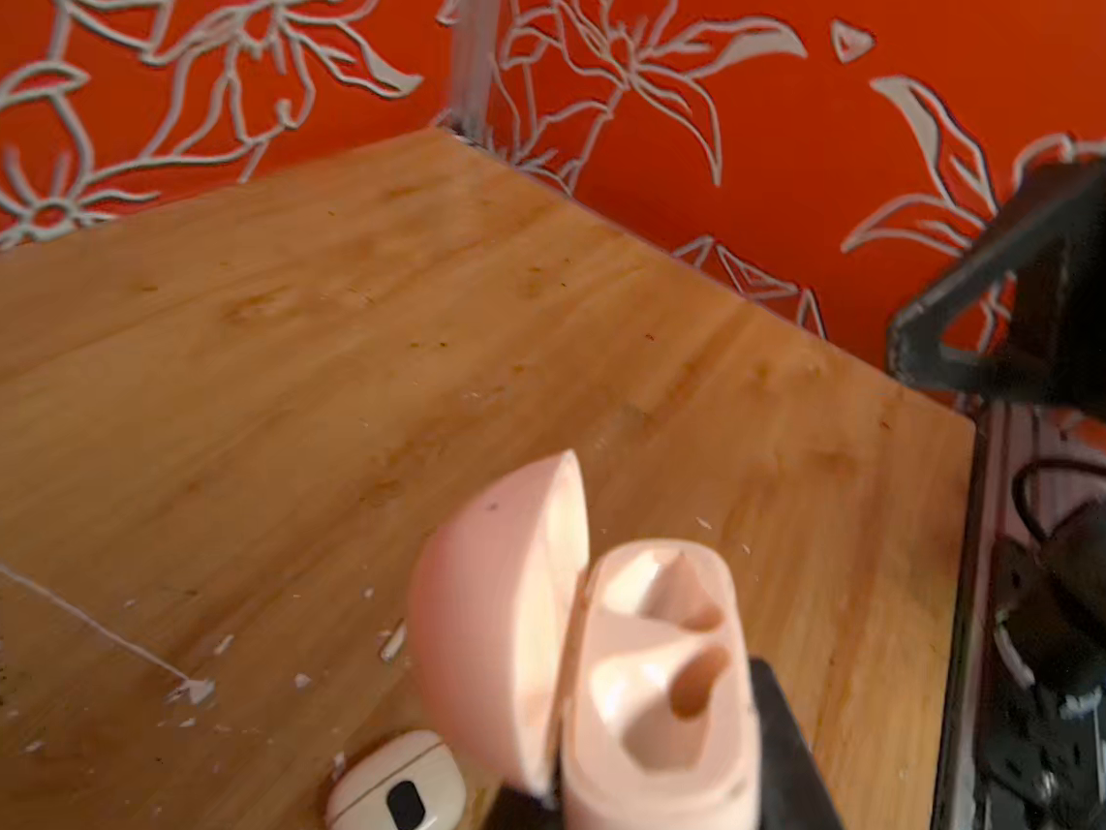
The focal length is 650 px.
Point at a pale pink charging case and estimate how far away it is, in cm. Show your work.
Location: (602, 675)
Edges: (498, 773), (734, 590)
Apparent span = √((734 − 498)² + (773 − 590)²) = 299 px
Physical span ≈ 3.2 cm
Depth = focal length × physical span / apparent span = 650 × 3.2 / 299 = 7.0 cm
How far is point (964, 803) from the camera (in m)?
0.368
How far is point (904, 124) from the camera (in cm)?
65.7
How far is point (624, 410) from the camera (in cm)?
53.5
